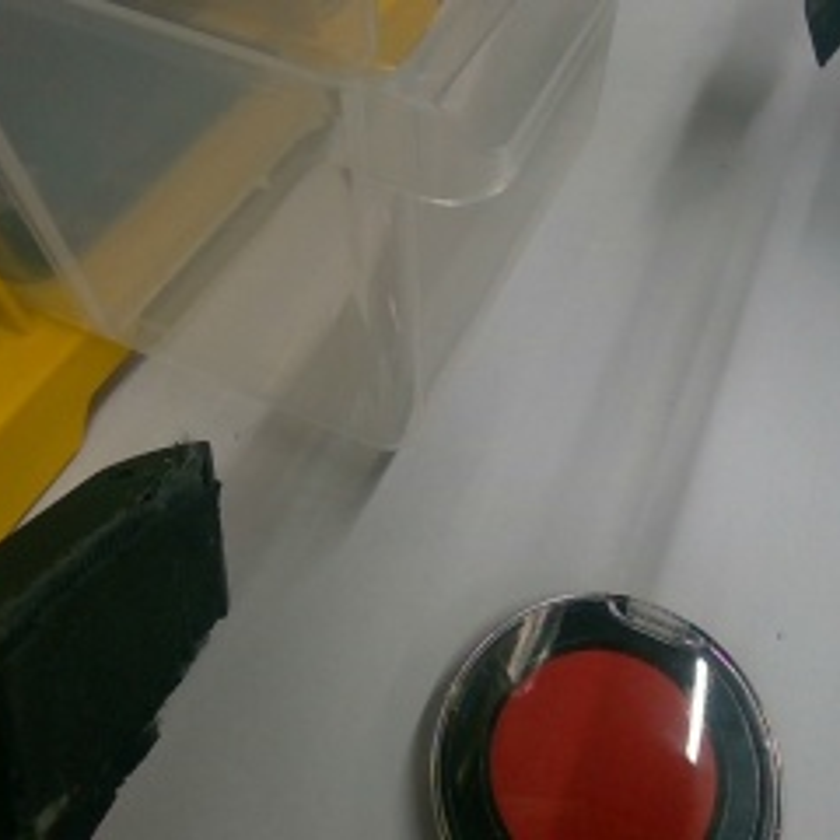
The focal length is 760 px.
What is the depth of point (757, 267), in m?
0.218
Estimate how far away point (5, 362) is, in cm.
15.4
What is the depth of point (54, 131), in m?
0.113
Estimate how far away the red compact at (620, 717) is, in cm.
14.1
